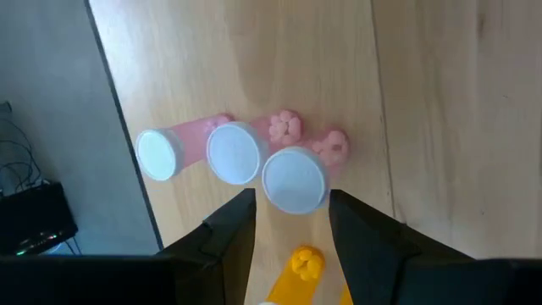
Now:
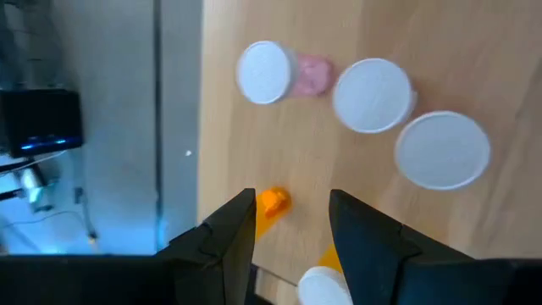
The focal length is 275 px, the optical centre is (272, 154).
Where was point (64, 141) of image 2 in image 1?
[56, 235]
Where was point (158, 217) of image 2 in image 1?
hidden
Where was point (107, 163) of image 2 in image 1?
[105, 243]
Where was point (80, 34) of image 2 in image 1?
[46, 128]
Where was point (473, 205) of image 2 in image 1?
[381, 201]
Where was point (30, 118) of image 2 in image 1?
[16, 224]
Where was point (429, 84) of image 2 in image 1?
[309, 112]
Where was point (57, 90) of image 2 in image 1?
[37, 186]
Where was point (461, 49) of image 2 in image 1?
[320, 79]
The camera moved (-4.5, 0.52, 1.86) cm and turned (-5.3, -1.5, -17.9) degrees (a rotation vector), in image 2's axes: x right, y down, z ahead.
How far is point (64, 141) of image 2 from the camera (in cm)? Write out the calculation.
Match in image 1: (56, 235)
Lens distortion: small
With the camera's turn undone = (56, 235) rotated by (5.3, 1.5, 17.9) degrees = (60, 141)
Shift in x = 60 - 64 = -4 px, too small to triangulate
Estimated depth ≈ 213.7 cm
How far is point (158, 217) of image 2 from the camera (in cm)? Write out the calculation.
Match in image 1: hidden, so can't triangulate
Estimated depth ≈ 200.6 cm
